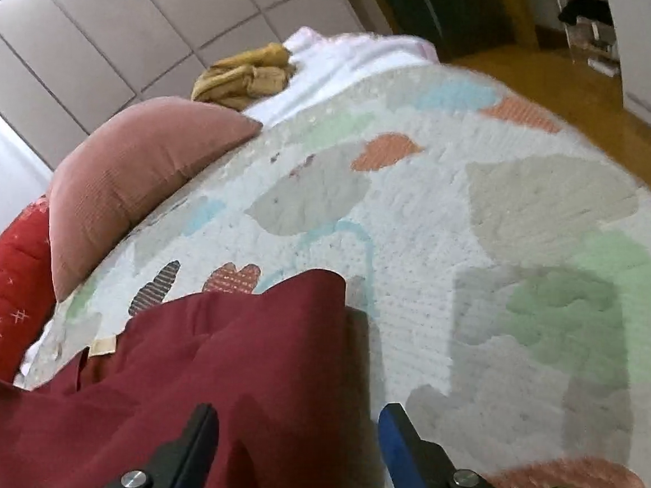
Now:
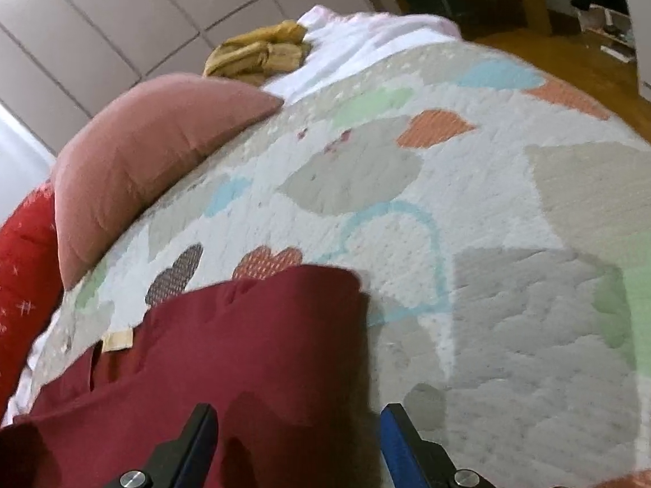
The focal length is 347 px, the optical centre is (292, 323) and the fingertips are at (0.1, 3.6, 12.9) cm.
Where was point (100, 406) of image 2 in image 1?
[85, 408]
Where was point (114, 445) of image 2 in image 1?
[102, 446]
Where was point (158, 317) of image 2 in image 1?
[139, 325]
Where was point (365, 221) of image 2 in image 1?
[313, 240]
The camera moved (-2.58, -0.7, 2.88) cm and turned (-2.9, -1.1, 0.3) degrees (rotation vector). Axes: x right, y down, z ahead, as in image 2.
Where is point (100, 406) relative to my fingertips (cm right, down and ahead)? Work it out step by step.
Same point in image 1: (85, 408)
Lens distortion: too large to triangulate
Depth ≈ 22.0 cm
Right of the camera ≈ -14.1 cm
Down from the camera ≈ 6.0 cm
From the fingertips = (right, down, depth) − fingertips = (-14.1, 6.0, 22.0) − (0.1, 3.6, 12.9) = (-14.2, 2.4, 9.1) cm
Between the fingers? no
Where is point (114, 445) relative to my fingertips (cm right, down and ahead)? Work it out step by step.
Same point in image 1: (102, 446)
Lens distortion: too large to triangulate
Depth ≈ 19.1 cm
Right of the camera ≈ -11.4 cm
Down from the camera ≈ 7.8 cm
From the fingertips = (right, down, depth) − fingertips = (-11.4, 7.8, 19.1) − (0.1, 3.6, 12.9) = (-11.5, 4.2, 6.2) cm
Between the fingers? no
